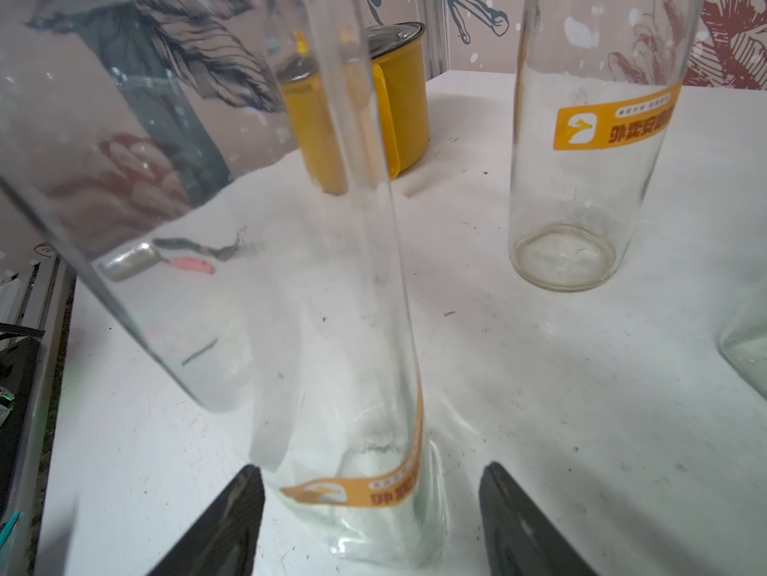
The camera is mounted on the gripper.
Width-wise, the orange label located at (615, 123) comes in at 0.8 inches.
